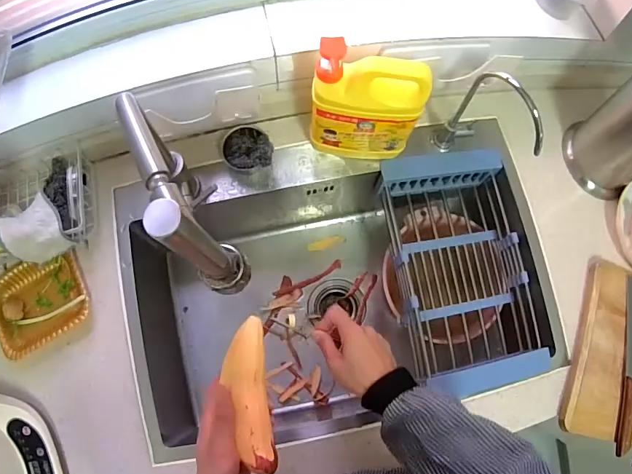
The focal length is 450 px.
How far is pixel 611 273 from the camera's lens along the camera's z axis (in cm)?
64.4

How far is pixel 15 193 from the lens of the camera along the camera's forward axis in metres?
0.636

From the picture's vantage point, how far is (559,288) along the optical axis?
0.658m

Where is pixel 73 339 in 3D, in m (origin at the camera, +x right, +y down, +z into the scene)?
(-0.374, 0.153, 0.604)

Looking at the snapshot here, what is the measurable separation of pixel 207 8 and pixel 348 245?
0.505m

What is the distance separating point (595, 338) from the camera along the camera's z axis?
2.003 feet

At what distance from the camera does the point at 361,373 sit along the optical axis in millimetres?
478

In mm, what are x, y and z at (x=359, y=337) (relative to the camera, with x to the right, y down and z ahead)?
(50, 113, 497)

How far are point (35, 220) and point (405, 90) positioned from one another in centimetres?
54.5

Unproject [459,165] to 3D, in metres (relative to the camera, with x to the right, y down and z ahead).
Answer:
(0.242, -0.123, 0.725)

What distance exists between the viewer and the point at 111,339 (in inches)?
24.23

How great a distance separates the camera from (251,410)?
393 millimetres

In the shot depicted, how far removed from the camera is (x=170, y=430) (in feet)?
1.971

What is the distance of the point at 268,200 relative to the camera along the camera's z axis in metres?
0.773

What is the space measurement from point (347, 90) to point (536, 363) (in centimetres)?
49.4

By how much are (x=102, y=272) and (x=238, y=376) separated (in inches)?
14.44
